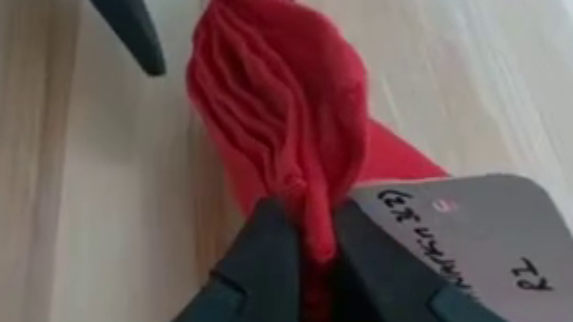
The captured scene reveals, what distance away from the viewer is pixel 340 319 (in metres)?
0.09

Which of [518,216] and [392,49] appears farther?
[392,49]

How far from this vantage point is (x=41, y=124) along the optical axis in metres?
0.18

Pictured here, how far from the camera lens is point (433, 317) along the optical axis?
0.07 metres

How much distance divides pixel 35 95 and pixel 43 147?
0.75 inches

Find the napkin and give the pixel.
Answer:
(284, 112)

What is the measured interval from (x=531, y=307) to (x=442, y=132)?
142 mm

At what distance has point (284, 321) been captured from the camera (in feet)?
0.21

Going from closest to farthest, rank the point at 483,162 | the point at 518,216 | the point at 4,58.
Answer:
the point at 518,216 < the point at 4,58 < the point at 483,162

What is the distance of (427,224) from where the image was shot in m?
0.11

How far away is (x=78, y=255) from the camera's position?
170 millimetres

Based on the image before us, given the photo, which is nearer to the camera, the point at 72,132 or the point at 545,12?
the point at 72,132

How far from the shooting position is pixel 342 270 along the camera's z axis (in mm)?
84

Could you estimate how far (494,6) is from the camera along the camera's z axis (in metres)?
0.30

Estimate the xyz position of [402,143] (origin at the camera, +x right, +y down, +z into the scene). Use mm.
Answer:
(41, -7, 229)

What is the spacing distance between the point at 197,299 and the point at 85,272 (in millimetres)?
110

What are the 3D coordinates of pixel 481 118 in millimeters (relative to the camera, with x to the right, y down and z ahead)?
(78, -17, 255)
